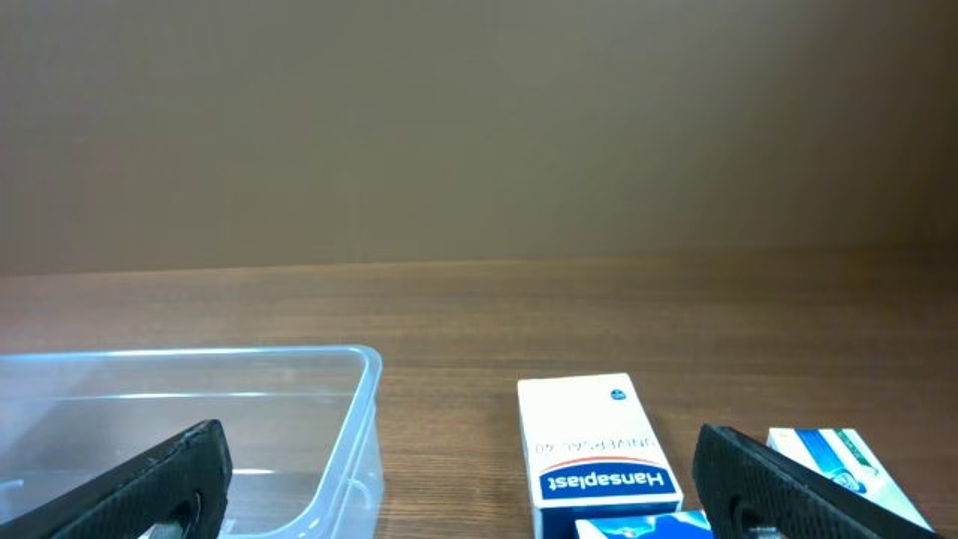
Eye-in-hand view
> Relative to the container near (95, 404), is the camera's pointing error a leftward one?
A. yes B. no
B. no
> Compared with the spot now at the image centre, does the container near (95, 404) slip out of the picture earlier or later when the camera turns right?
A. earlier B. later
A. earlier
